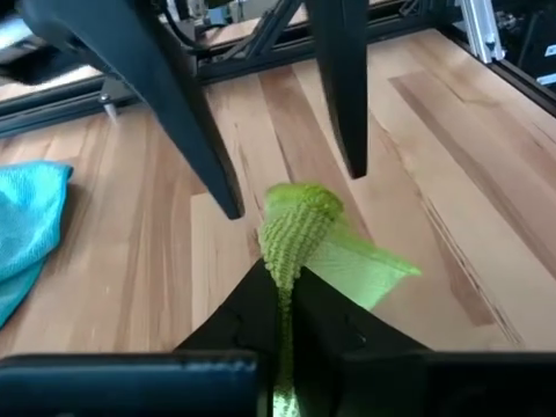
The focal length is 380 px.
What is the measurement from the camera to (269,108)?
1.363 ft

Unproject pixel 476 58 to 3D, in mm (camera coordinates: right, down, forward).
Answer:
(214, -162, 422)

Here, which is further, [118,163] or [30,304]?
[118,163]

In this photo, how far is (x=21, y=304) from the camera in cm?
27.5

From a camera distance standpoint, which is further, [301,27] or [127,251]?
[301,27]

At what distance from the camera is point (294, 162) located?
1.131 ft

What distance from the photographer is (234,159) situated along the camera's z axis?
361mm

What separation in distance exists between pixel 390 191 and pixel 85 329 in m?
0.250

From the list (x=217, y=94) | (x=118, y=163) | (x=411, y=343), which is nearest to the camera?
(x=411, y=343)

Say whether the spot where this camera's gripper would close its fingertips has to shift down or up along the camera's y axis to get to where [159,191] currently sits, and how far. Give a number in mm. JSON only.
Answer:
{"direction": "up", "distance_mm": 36}

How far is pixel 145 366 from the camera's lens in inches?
1.31

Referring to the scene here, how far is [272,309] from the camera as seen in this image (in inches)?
2.87

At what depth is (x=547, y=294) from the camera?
0.229 m

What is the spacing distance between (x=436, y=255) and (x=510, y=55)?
1.321 feet

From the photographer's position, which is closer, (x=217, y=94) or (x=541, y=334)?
(x=541, y=334)

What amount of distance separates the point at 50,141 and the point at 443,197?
0.441 meters

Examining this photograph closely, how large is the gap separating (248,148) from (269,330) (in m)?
0.316

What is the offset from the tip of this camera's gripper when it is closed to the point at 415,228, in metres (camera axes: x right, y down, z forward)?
(0.096, -0.006, 0.165)

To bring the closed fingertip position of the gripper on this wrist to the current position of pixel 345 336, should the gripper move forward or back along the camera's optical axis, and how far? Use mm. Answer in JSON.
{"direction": "back", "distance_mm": 46}

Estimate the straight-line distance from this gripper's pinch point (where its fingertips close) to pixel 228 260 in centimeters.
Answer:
17.4

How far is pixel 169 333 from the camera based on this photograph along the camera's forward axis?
0.243 meters

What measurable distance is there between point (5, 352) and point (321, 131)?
1.047 feet

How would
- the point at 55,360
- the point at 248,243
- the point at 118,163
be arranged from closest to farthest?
the point at 55,360 < the point at 248,243 < the point at 118,163

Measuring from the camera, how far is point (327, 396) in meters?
0.066

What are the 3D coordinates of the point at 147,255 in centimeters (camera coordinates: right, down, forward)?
(-10.5, 3.8, 29.2)

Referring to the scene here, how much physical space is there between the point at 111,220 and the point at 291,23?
0.398 m

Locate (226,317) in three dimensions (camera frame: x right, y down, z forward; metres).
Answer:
(-0.010, 0.020, 0.068)
